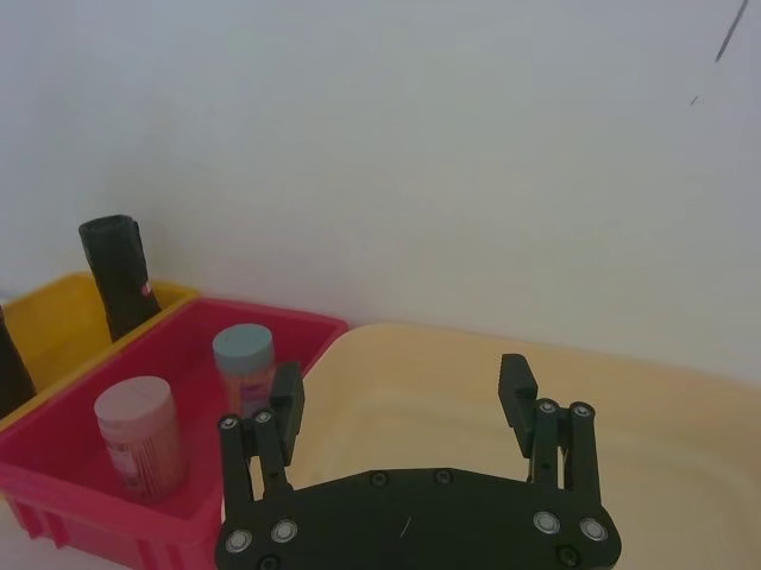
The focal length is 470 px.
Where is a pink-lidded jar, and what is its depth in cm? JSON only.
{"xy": [136, 412], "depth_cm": 31.6}
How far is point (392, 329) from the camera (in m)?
0.43
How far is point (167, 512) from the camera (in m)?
0.34
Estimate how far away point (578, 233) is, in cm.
35.4
